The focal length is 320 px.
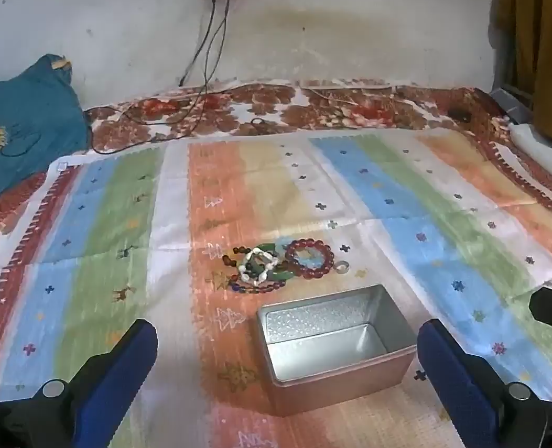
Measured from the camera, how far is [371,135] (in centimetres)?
88.5

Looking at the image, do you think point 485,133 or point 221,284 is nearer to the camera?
point 221,284

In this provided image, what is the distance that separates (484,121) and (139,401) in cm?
129.7

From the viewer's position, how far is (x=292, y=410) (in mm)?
269

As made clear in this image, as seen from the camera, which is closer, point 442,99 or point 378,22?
point 378,22

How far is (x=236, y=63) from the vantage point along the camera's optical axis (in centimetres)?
102.6

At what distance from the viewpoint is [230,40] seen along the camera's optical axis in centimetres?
97.0

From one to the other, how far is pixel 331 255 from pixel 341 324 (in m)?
0.14

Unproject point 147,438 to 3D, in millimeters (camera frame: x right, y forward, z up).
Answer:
(-126, 240, -203)

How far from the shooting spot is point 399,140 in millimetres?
872

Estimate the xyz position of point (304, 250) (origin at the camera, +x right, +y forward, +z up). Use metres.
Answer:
(0.043, 0.482, -0.039)

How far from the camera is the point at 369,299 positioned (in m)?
0.34

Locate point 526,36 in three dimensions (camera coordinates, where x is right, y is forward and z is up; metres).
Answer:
(0.956, 0.803, 0.741)

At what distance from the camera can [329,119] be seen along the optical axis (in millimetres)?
957

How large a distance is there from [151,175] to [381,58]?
95.1 cm

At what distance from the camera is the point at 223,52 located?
3.251 ft

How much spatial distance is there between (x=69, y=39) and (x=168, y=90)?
451 mm

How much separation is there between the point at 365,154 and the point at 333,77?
0.50 metres

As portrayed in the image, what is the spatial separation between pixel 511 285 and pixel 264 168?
53.7cm

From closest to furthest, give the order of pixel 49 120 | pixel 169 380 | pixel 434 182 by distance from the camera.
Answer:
pixel 169 380 → pixel 434 182 → pixel 49 120

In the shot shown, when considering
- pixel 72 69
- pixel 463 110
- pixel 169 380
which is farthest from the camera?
pixel 463 110

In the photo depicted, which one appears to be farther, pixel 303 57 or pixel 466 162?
pixel 303 57

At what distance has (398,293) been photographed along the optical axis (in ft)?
1.32
